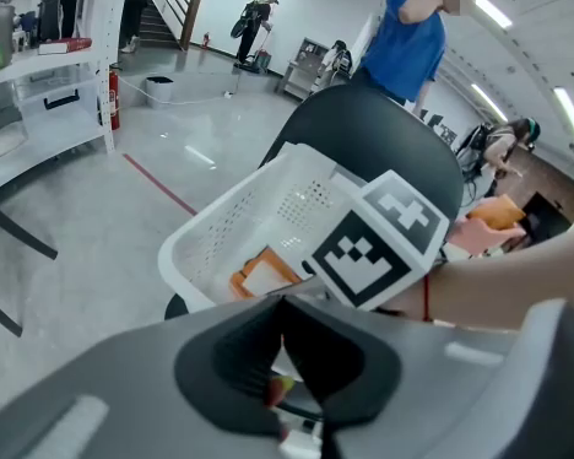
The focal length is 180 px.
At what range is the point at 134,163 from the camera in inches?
34.25

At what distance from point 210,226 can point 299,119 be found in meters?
0.294

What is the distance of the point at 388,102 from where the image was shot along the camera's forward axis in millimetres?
311

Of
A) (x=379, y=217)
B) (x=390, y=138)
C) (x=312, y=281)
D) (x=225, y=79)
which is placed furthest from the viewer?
(x=225, y=79)

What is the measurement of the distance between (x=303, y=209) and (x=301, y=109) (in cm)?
22.6

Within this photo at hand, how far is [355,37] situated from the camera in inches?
90.46

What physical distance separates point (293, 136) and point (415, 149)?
26.5 cm

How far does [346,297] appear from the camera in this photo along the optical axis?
0.125m

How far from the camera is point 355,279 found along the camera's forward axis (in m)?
0.118

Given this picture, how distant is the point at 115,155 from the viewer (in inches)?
32.58

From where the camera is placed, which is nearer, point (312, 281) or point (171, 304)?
point (312, 281)

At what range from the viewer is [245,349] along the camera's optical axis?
0.081 metres

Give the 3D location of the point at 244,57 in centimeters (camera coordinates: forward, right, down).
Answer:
(268.4, -82.8, -341.0)

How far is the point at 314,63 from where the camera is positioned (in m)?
2.788

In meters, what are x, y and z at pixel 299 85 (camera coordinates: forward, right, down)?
(3.120, 0.295, -2.953)

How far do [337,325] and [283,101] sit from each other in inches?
149.02

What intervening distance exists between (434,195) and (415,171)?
0.237ft

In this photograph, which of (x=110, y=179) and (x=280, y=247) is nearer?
(x=280, y=247)

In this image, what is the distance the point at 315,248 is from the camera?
5.29 inches

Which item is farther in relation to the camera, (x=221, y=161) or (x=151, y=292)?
(x=221, y=161)

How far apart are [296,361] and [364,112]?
42.0 centimetres

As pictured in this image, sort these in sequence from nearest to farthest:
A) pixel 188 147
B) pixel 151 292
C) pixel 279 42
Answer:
pixel 151 292 → pixel 188 147 → pixel 279 42

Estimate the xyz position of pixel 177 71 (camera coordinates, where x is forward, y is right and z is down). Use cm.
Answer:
(130.8, -113.8, -159.8)
